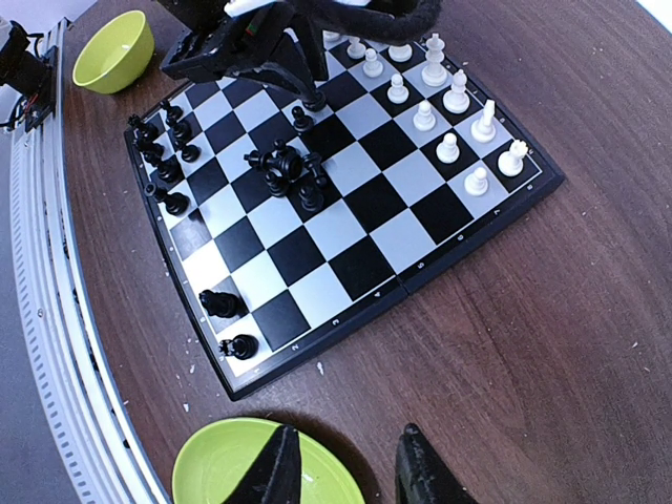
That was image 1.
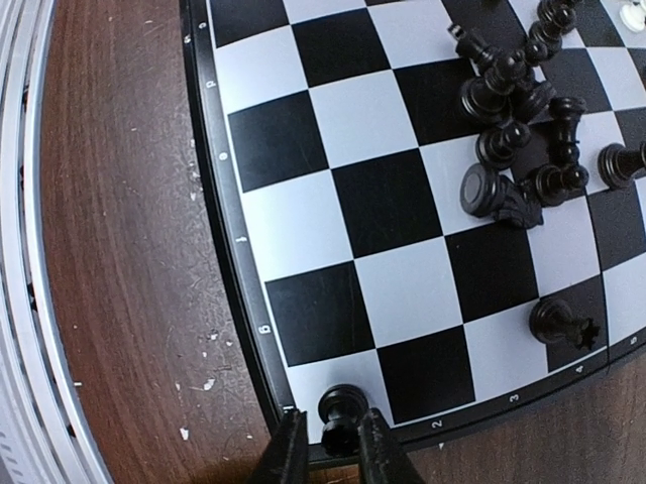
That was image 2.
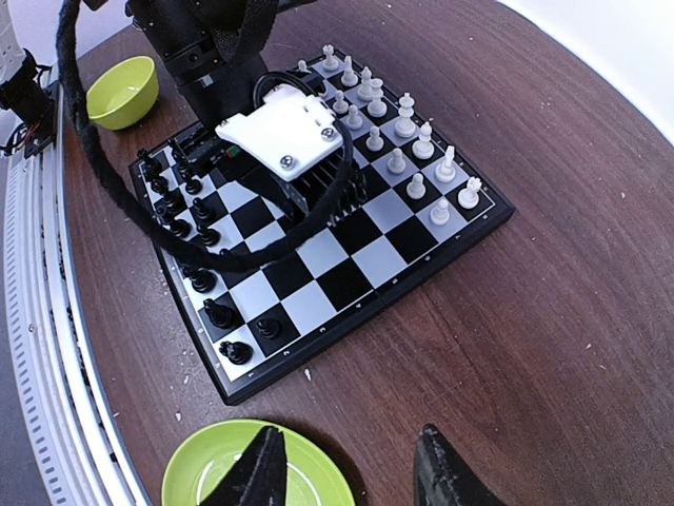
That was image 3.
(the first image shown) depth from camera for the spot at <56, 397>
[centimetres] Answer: The spot at <56, 397> sits 26.7 centimetres from the camera.
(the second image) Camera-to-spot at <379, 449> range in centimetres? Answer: In camera coordinates, the spot at <379, 449> has a depth of 7.1 centimetres.
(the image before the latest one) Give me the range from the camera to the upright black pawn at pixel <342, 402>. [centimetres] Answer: The upright black pawn at pixel <342, 402> appears at a camera distance of 10.2 centimetres.
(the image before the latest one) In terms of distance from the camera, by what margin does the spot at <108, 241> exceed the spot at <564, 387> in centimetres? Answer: Compared with the spot at <564, 387>, the spot at <108, 241> is farther from the lens by 3.3 centimetres.
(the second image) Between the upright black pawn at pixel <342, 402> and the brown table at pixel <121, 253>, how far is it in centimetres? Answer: The brown table at pixel <121, 253> and the upright black pawn at pixel <342, 402> are 11.5 centimetres apart.
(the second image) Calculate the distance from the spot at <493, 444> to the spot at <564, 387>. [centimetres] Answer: The actual distance between the spot at <493, 444> and the spot at <564, 387> is close to 4.2 centimetres.
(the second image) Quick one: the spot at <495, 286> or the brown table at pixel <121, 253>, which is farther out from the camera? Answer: Comparing the brown table at pixel <121, 253> with the spot at <495, 286>, the object at greater depth is the brown table at pixel <121, 253>.
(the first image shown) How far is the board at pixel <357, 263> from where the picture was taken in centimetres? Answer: The camera is separated from the board at pixel <357, 263> by 23.0 centimetres.
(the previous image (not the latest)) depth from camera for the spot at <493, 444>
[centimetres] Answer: In camera coordinates, the spot at <493, 444> has a depth of 12.3 centimetres.
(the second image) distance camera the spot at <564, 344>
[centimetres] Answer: The spot at <564, 344> has a depth from the camera of 10.7 centimetres.
